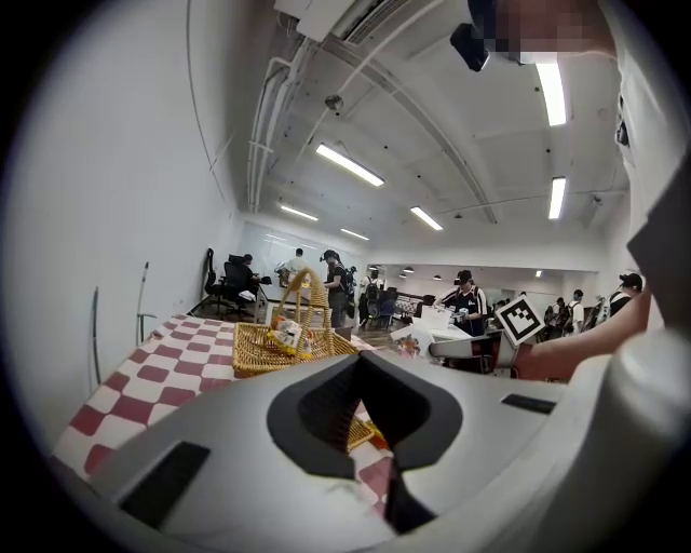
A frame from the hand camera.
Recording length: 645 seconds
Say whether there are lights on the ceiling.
Yes, there are.
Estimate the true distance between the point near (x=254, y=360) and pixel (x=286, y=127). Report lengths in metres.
roughly 3.73 metres
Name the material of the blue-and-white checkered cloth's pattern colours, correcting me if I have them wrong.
It's red and white, not blue and white.
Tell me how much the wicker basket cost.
Can't tell from the photo.
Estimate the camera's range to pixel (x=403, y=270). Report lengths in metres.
roughly 5.40 metres
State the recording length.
645 seconds
